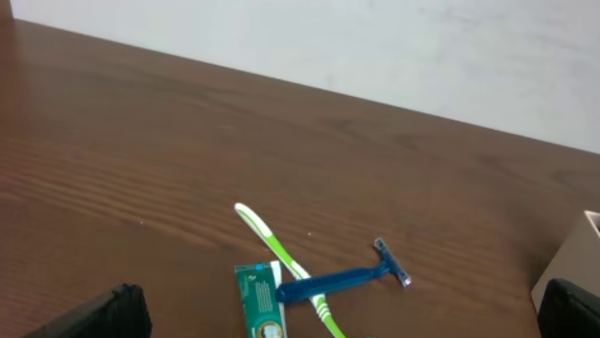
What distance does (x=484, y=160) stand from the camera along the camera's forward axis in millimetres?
513

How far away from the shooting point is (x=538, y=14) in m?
0.497

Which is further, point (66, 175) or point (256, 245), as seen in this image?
point (66, 175)

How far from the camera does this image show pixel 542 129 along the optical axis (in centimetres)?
57.9

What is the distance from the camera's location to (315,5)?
0.554 metres

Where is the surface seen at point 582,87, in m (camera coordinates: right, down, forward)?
(0.390, -0.112, 0.533)

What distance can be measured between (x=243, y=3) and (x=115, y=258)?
0.398 metres

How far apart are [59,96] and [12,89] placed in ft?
0.160

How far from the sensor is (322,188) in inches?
16.34

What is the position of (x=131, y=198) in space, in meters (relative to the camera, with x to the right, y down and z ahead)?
(-0.142, 0.025, 0.365)

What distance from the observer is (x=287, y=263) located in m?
0.316

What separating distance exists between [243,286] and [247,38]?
1.352 ft

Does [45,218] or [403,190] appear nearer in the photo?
[45,218]

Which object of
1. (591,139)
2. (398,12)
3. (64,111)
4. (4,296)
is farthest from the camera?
(591,139)

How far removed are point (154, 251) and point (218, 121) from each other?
21.0 cm

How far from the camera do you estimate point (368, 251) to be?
35.0 cm

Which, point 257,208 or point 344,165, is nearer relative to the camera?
point 257,208

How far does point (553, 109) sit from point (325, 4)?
355 millimetres

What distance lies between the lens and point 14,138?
0.413 m

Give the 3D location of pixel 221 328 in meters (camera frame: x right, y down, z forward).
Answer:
(-0.050, 0.103, 0.275)

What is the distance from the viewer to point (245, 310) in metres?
0.274

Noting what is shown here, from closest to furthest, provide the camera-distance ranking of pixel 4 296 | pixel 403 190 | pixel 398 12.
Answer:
pixel 4 296, pixel 403 190, pixel 398 12

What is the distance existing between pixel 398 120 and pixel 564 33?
242 mm
